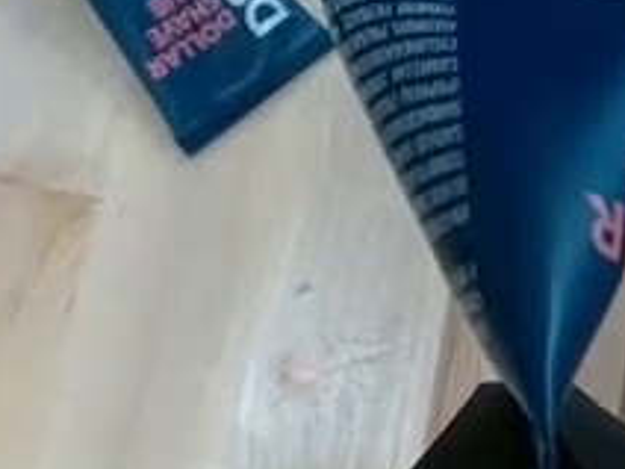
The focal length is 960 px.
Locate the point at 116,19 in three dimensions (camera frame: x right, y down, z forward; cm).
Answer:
(-4.6, -5.1, 24.3)

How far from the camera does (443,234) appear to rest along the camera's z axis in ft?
0.261

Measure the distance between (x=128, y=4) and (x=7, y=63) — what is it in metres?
0.037

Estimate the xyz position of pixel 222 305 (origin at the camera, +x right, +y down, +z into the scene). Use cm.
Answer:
(-2.0, 1.7, 23.4)

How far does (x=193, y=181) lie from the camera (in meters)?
0.242

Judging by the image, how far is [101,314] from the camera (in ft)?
0.781

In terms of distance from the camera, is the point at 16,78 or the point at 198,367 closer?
the point at 198,367

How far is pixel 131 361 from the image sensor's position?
0.234 meters

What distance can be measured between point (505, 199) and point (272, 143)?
0.546 ft

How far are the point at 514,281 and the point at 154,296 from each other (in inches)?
6.68

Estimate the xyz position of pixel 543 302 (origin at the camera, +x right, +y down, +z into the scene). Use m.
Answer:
(0.019, 0.005, 0.075)

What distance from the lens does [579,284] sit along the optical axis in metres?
0.076

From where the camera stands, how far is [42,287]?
24.2 centimetres

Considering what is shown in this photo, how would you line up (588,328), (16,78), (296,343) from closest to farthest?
(588,328) < (296,343) < (16,78)

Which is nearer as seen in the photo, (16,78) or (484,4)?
(484,4)

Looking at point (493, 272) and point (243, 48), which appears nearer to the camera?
point (493, 272)

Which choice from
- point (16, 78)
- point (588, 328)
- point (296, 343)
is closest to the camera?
point (588, 328)

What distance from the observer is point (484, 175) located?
7.9 centimetres

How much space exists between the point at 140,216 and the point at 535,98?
0.173 meters

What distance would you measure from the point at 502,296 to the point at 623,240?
0.037 feet

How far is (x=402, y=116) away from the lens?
82 millimetres

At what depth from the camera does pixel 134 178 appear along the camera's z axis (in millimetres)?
245
